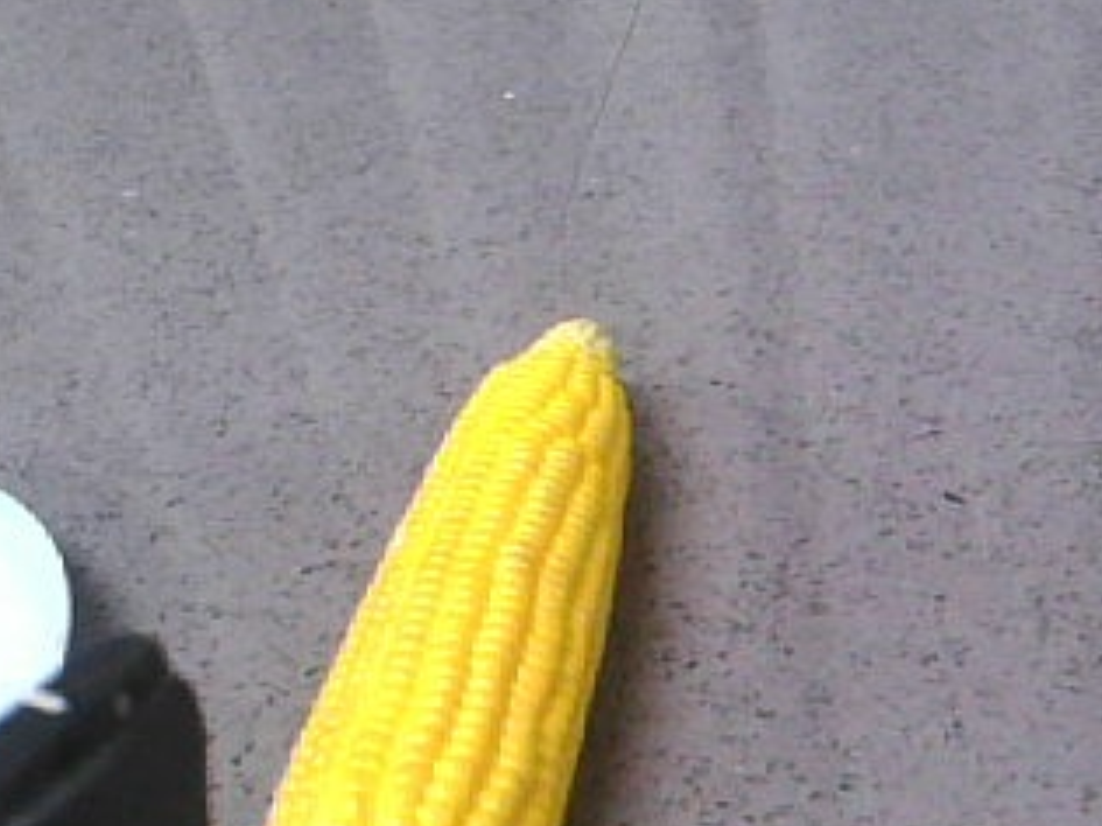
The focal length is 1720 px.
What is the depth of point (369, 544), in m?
0.424
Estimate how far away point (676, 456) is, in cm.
44.0
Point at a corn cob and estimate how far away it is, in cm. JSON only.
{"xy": [432, 771], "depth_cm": 30.3}
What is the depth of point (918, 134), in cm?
56.7
